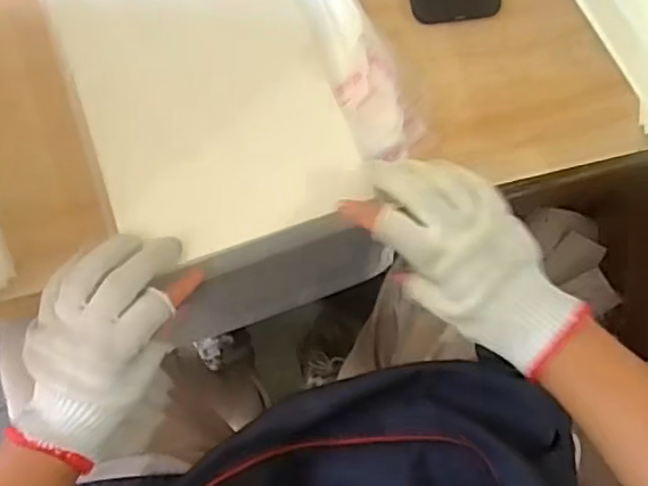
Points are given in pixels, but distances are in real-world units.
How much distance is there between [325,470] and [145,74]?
342 mm

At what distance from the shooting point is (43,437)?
45.1 cm

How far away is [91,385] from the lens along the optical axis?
17.30 inches

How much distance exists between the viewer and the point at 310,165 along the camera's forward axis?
0.510 metres

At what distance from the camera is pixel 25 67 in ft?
1.791

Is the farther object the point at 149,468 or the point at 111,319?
the point at 149,468

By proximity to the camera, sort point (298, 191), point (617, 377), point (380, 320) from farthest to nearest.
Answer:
point (380, 320) > point (298, 191) > point (617, 377)

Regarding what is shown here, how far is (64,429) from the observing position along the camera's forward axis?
1.484 feet

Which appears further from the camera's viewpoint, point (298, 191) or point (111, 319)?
point (298, 191)

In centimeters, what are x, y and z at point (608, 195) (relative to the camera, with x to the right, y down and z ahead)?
(48.0, -8.1, 112.3)

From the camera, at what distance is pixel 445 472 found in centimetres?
51.6

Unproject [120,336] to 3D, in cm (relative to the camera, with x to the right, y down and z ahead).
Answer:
(-13.2, 6.0, 44.0)

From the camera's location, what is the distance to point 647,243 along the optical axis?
1060 millimetres

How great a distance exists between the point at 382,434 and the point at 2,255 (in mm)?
307

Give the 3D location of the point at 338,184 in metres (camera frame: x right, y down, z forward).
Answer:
(0.011, -0.044, 0.499)

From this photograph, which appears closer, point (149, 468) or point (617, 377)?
point (617, 377)

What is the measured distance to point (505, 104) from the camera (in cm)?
54.3

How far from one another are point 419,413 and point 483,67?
0.286m

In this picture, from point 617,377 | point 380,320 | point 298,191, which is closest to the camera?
point 617,377

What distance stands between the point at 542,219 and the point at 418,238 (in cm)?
82.5

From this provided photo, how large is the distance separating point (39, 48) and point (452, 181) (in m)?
0.362

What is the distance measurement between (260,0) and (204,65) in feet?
0.240

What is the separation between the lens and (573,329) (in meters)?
0.426
